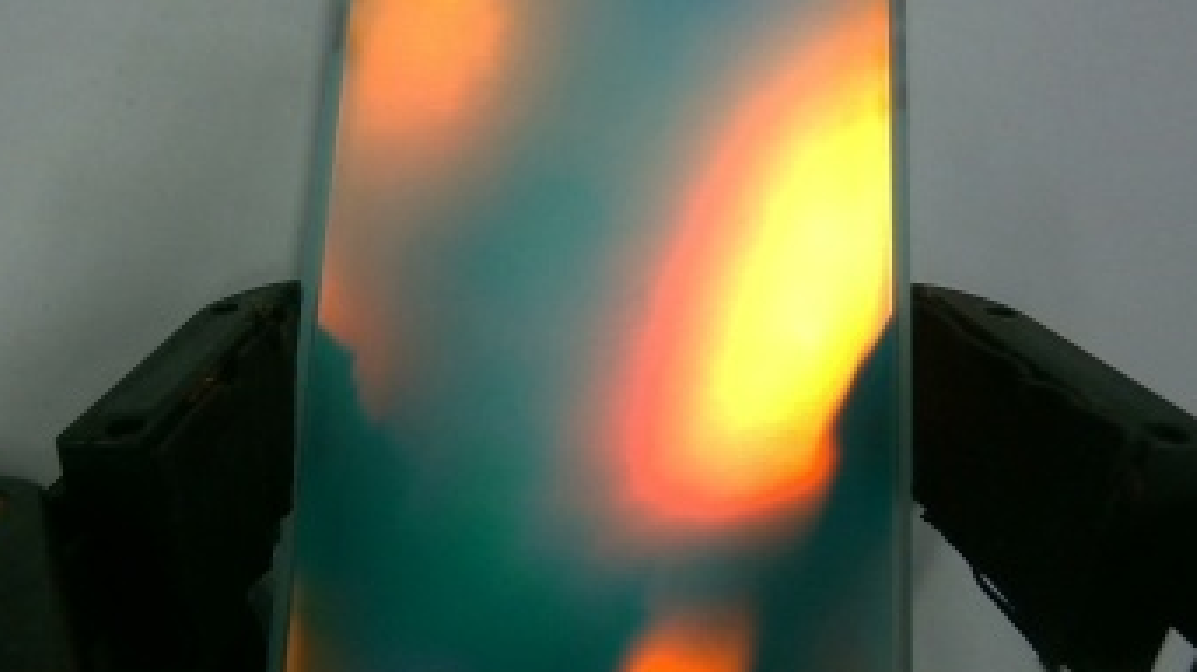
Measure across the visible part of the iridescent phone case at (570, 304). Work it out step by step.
Actual size ≈ 6.5 cm
Endpoints: (309, 304), (894, 304)
Size in the image = 894 − 309 = 585 px
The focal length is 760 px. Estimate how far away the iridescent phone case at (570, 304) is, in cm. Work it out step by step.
Depth = focal length × actual size / size in the image = 760 × 6.5 / 585 = 8.4 cm
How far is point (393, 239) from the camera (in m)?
0.087
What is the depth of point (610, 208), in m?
0.085
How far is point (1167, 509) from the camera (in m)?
0.060
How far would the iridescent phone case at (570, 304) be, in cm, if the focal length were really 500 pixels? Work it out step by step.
Depth = focal length × actual size / size in the image = 500 × 6.5 / 585 = 5.6 cm
